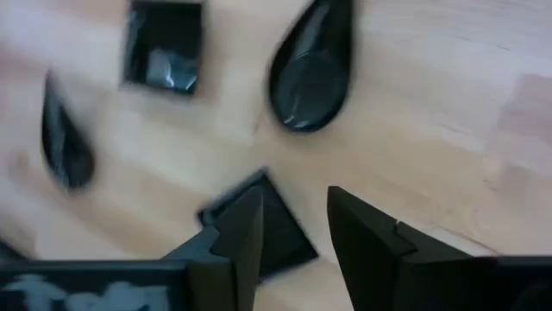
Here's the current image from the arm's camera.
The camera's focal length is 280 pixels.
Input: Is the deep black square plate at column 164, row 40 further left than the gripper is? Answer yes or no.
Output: yes
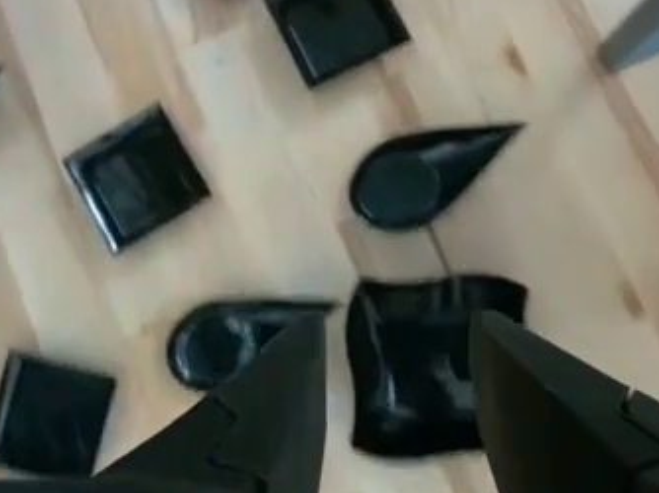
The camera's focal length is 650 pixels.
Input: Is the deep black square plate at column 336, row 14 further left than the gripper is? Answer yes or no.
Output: yes
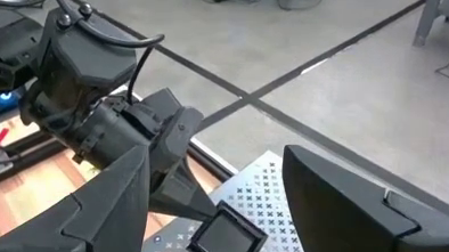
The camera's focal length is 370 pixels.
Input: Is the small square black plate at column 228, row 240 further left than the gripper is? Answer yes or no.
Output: no
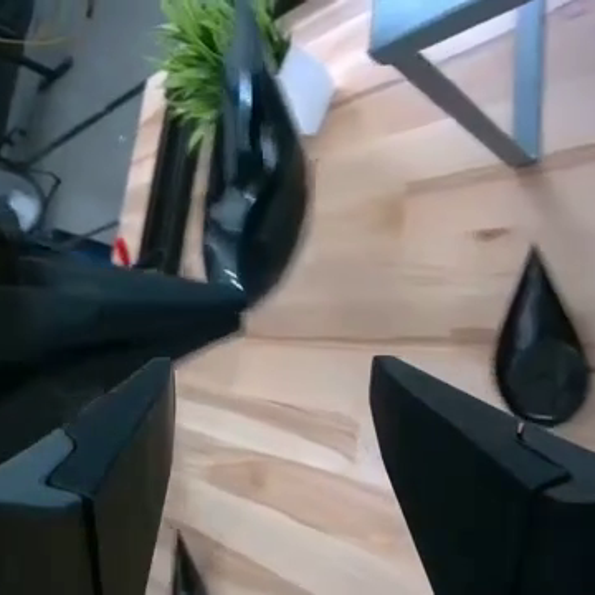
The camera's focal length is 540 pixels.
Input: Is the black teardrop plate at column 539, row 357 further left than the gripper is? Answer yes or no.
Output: no
